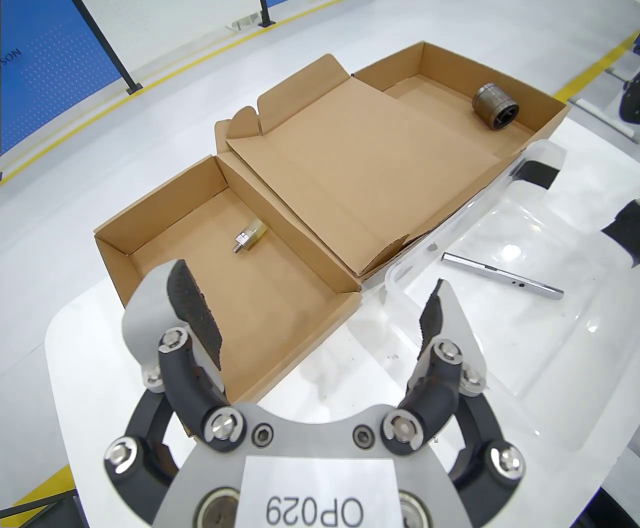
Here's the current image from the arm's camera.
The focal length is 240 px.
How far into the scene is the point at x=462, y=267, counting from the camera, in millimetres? 318
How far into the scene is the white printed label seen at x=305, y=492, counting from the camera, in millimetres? 47
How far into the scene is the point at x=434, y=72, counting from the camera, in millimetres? 497
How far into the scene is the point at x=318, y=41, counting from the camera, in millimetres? 2010
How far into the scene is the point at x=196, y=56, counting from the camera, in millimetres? 2137
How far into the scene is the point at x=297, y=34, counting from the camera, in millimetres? 2115
